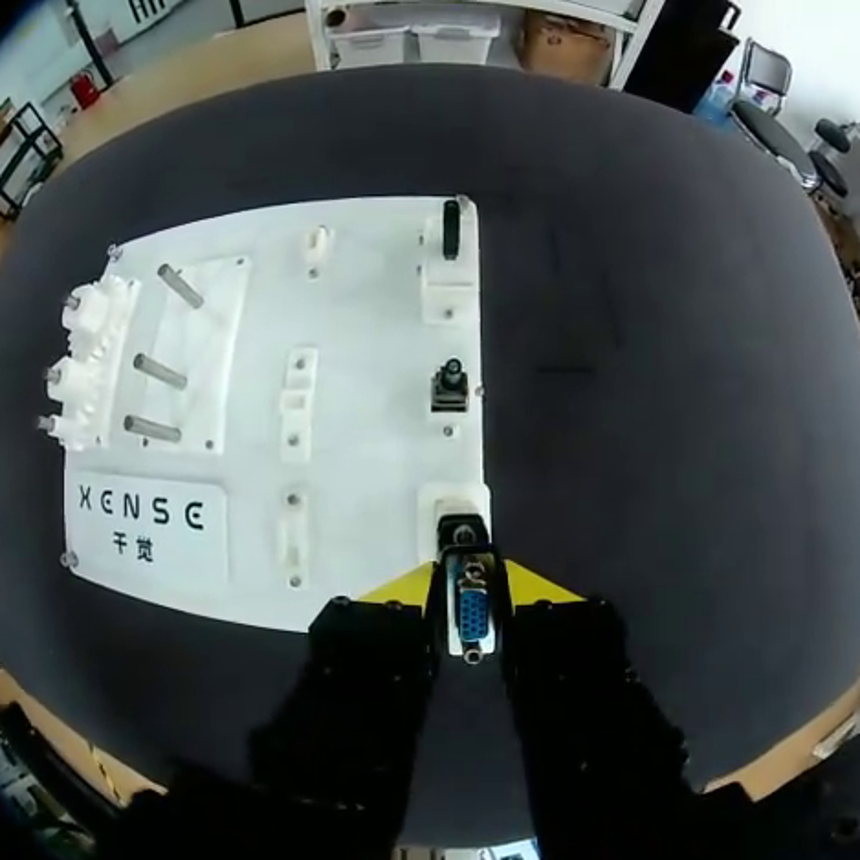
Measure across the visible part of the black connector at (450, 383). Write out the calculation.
Real size ≈ 2.3 cm
Opposite edges: (450, 360), (450, 411)
Apparent size = 411 - 360 = 51 px
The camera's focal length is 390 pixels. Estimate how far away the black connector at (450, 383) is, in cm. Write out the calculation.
Depth = focal length * real size / apparent size = 390 * 2.3 / 51 = 17.6 cm
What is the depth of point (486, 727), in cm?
17.3
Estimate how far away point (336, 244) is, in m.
0.199
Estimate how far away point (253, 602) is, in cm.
16.1
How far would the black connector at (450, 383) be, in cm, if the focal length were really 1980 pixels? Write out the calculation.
Depth = focal length * real size / apparent size = 1980 * 2.3 / 51 = 89.3 cm
